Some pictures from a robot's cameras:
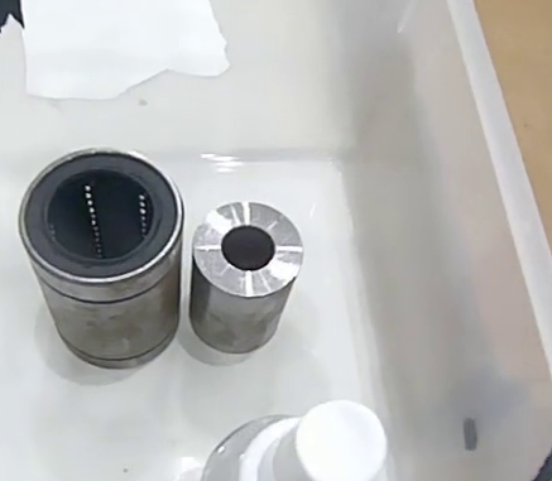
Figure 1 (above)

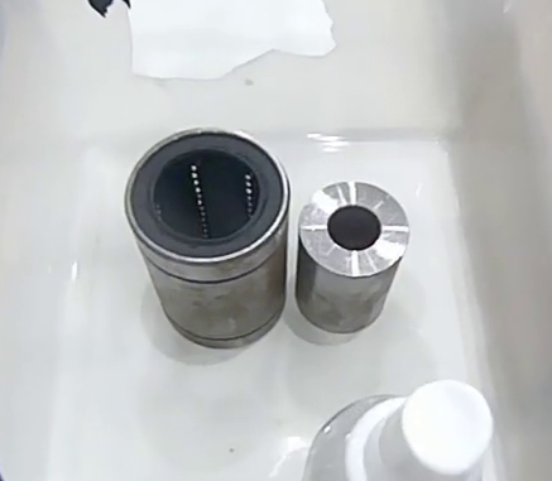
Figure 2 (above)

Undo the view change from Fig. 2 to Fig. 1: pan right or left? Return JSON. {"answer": "left"}
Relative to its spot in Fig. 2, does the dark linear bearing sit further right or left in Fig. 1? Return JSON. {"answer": "left"}
